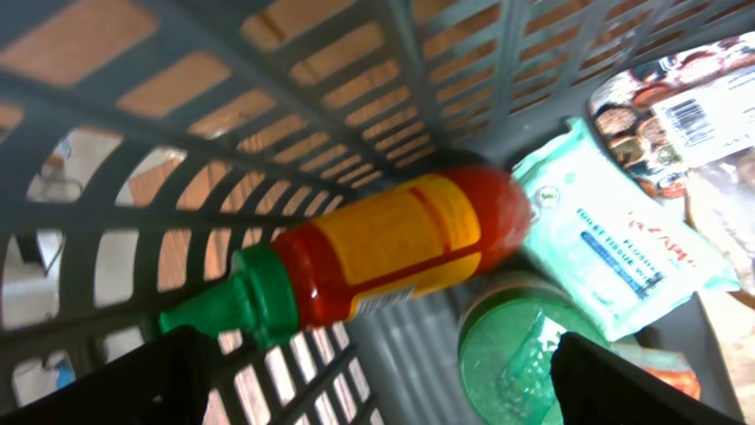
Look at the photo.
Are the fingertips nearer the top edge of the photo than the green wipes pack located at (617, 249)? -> No.
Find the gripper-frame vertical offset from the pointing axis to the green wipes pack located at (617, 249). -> Down: 3.9 cm.
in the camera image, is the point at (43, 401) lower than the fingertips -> Yes.
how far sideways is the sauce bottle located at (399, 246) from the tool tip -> Right: 0.9 cm.
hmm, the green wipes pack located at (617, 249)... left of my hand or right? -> Right.
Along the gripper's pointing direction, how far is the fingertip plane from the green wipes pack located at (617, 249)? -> About 11.1 cm.
